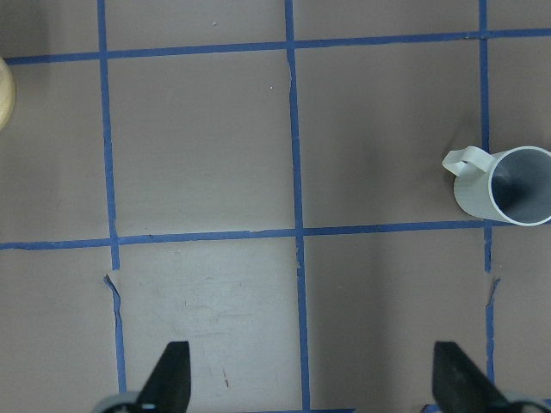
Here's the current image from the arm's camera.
From where this photo was taken, how far away is the spot at pixel 239,109? Give it in millimeters.
Answer:
505
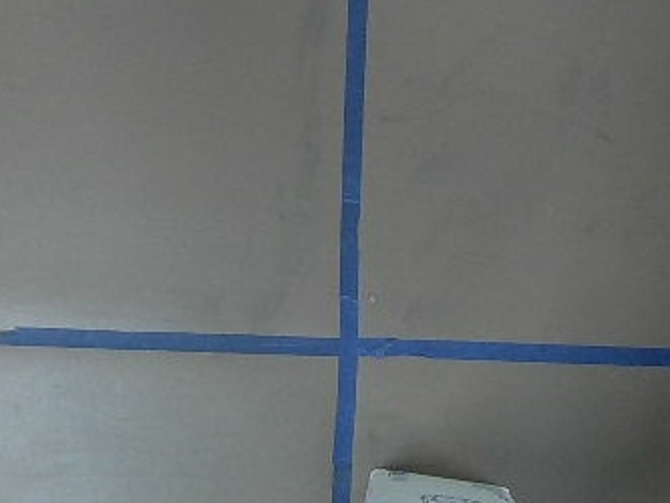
From where this photo was taken, how far away is the spot at pixel 280,463? Give it in millimeters.
Answer:
493
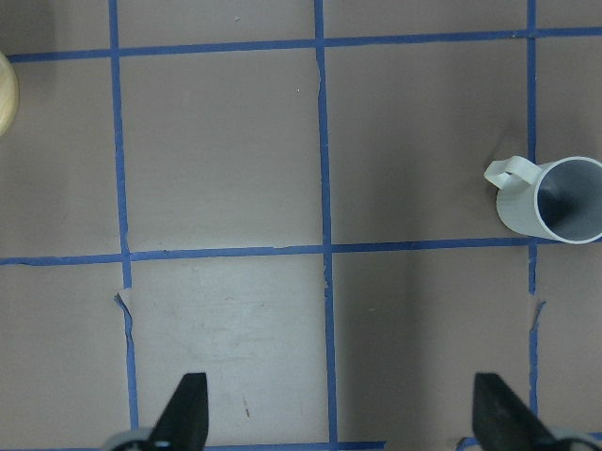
From where this photo was taken, how far away is the spot at pixel 290,16? Give it in millimeters.
Answer:
493
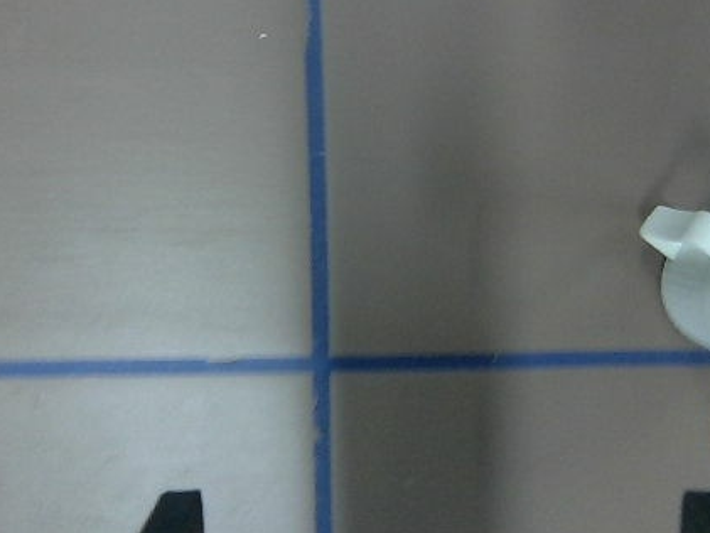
From where this photo was taken, how far away is the spot at pixel 641,201? Give it in millimeters.
Answer:
445
